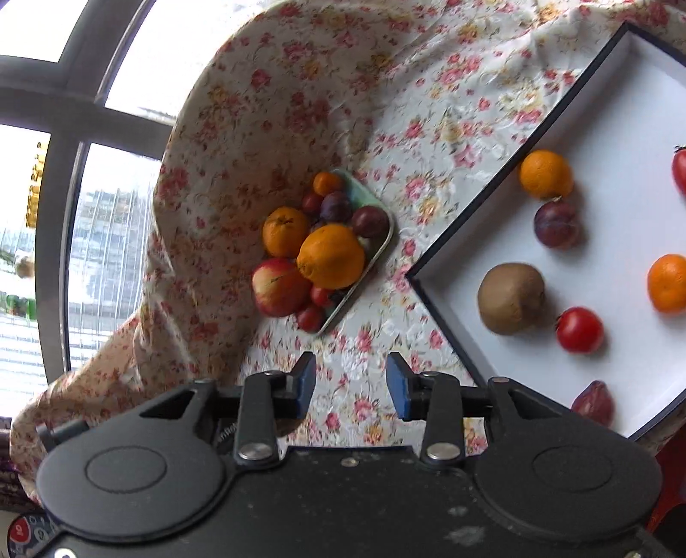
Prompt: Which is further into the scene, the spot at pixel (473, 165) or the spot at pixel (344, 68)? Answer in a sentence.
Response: I'd go with the spot at pixel (344, 68).

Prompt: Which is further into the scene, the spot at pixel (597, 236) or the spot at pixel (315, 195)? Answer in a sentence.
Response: I'd go with the spot at pixel (315, 195).

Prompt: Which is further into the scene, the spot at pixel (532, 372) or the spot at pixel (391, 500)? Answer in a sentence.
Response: I'd go with the spot at pixel (532, 372).

